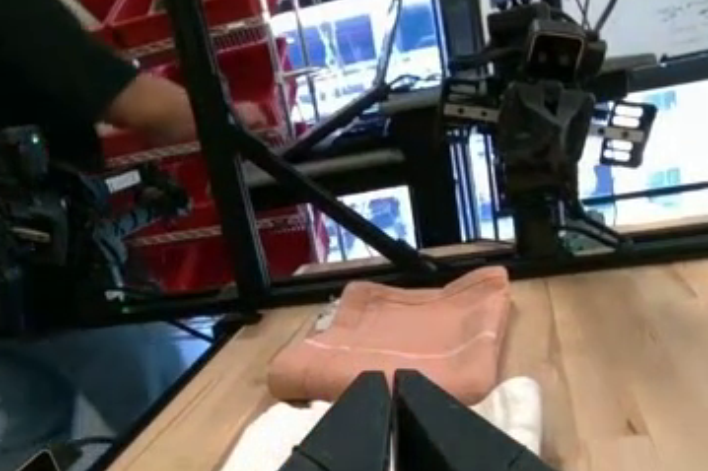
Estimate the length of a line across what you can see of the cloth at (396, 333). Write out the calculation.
Physical size ≈ 19.4 cm
Opposite edges: (313, 333), (504, 335)
Size in the image = √((504 - 313)² + (335 - 333)²) = 191 px
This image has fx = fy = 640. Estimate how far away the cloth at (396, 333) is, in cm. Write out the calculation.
Distance from the camera = focal length · physical size / size in the image = 640 · 19.4 / 191 = 65.0 cm
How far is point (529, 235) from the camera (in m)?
0.73
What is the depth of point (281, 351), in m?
0.66
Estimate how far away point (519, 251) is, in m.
0.75
